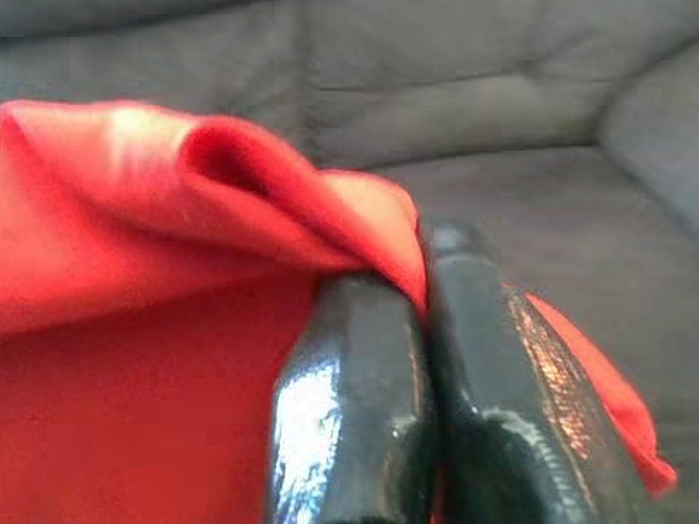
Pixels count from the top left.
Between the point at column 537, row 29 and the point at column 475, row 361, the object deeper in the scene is the point at column 537, row 29.
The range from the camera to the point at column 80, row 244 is 83 millimetres.
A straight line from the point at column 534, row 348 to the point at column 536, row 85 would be 936 millimetres long.
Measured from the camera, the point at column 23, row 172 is 90 millimetres away.
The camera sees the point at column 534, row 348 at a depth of 62 millimetres.
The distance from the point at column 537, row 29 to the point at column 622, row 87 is 159 millimetres.
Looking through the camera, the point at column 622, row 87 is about 901 millimetres away.
